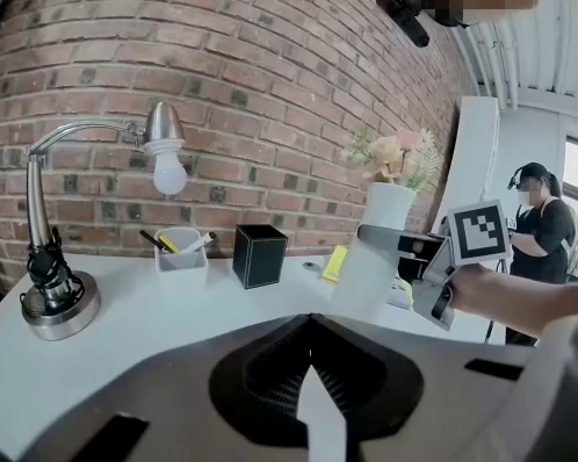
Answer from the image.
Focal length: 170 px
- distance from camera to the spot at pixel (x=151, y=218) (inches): 14.2
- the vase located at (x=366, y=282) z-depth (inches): 9.2
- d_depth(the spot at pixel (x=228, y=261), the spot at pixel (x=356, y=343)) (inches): 15.1
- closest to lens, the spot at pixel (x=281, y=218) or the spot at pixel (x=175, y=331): spot at pixel (x=175, y=331)
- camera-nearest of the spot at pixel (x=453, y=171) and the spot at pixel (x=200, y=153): spot at pixel (x=200, y=153)
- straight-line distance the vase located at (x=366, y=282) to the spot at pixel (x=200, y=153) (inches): 16.5
